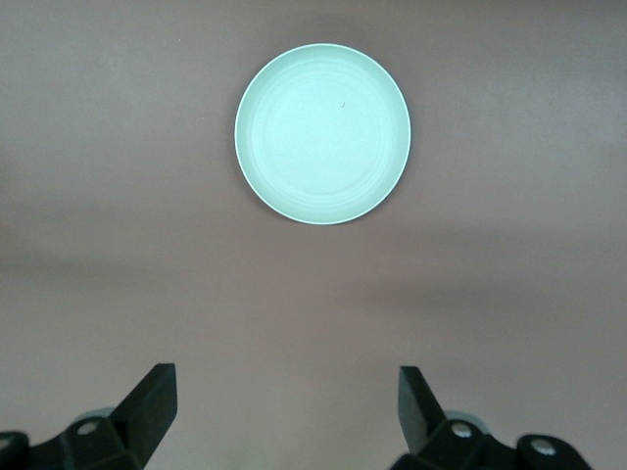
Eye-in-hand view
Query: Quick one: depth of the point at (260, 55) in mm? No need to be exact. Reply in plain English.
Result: The point at (260, 55) is at a depth of 483 mm.
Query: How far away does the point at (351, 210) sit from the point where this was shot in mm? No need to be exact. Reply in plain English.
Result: The point at (351, 210) appears at a camera distance of 520 mm.
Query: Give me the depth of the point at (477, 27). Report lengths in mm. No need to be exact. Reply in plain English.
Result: The point at (477, 27) is at a depth of 477 mm.
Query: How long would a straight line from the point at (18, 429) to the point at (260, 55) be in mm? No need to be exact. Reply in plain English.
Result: The segment joining the point at (18, 429) and the point at (260, 55) has a length of 696 mm.
